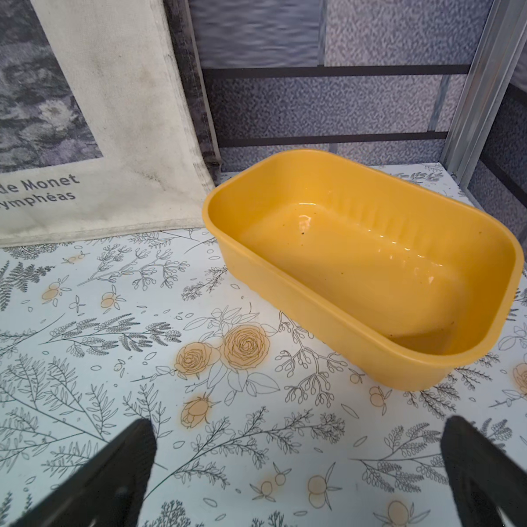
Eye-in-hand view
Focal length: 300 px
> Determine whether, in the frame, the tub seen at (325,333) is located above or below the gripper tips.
Above.
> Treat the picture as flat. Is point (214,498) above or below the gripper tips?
Below.
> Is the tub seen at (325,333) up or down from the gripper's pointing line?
Down.
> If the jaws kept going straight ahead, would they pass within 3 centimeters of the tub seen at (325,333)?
No.
